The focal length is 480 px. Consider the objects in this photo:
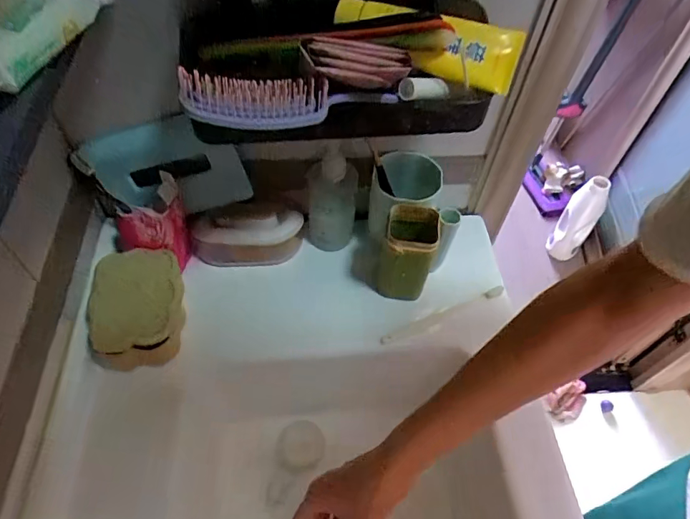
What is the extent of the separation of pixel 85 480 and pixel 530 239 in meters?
1.393

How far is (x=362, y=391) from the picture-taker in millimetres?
594

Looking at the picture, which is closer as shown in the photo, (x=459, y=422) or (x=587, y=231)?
(x=459, y=422)

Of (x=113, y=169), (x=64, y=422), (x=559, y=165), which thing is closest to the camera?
(x=64, y=422)

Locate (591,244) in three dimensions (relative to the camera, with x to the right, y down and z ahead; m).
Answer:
(0.755, -0.045, 1.460)

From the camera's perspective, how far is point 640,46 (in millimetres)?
1269

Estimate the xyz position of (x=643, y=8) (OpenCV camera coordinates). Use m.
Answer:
(0.722, -0.604, 1.152)

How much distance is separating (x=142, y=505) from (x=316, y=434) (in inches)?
8.06

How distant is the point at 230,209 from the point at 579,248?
4.064 feet

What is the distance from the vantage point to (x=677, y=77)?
110.6cm

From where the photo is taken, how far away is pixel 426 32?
0.360m

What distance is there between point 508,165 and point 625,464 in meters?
0.961

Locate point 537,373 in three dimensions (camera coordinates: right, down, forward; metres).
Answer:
(0.158, 0.093, 0.393)

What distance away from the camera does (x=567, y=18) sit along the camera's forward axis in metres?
0.441

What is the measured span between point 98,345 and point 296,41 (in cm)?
33.6

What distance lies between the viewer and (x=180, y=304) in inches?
20.25

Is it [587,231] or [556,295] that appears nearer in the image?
[556,295]

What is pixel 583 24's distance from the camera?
450mm

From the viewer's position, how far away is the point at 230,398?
0.542 metres

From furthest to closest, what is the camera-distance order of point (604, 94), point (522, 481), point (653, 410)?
1. point (604, 94)
2. point (653, 410)
3. point (522, 481)

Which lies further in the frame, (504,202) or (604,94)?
(604,94)

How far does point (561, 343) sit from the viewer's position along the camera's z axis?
383 millimetres

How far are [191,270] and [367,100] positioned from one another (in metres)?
0.294
